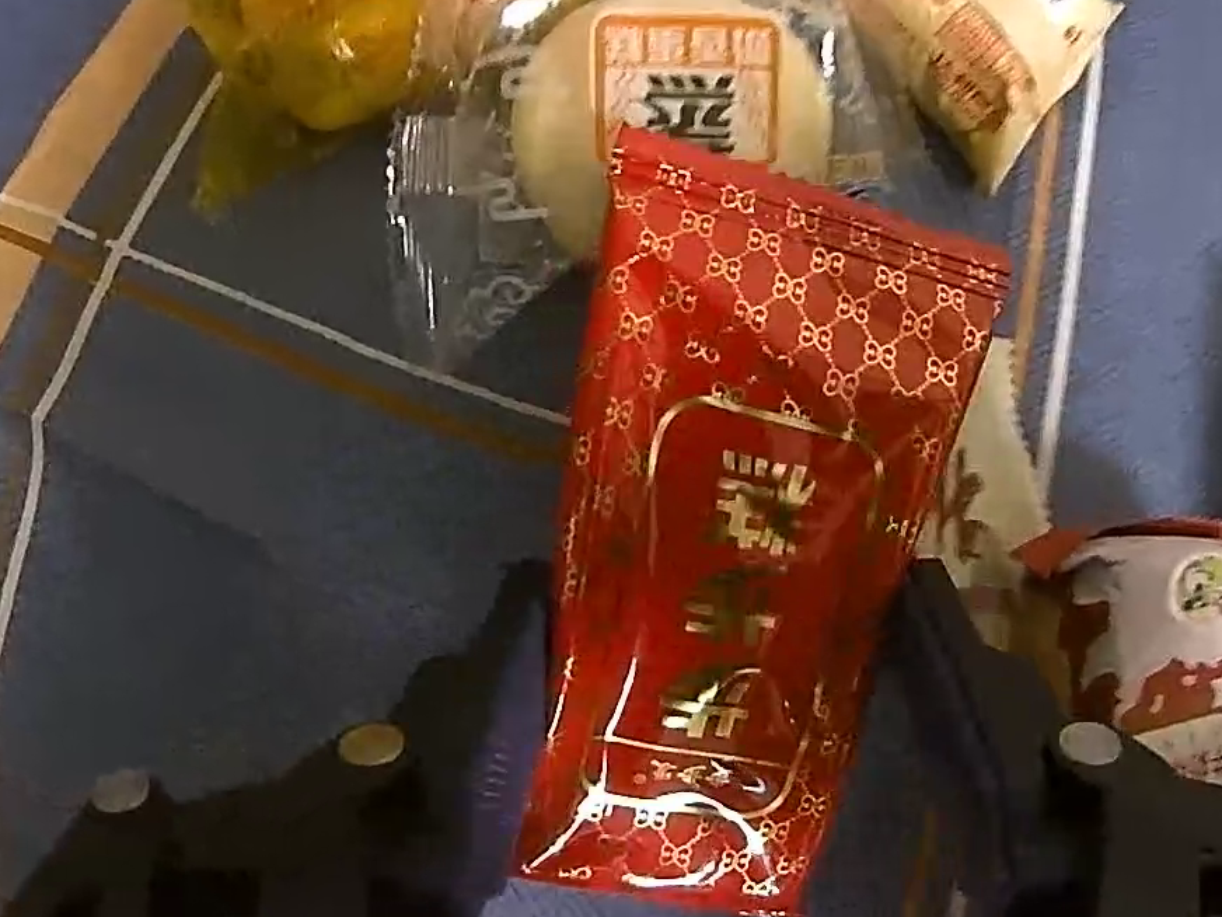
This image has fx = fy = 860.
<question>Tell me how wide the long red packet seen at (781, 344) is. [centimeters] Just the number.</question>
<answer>4.7</answer>
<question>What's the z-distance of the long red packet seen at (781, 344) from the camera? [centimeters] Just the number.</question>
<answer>11.2</answer>
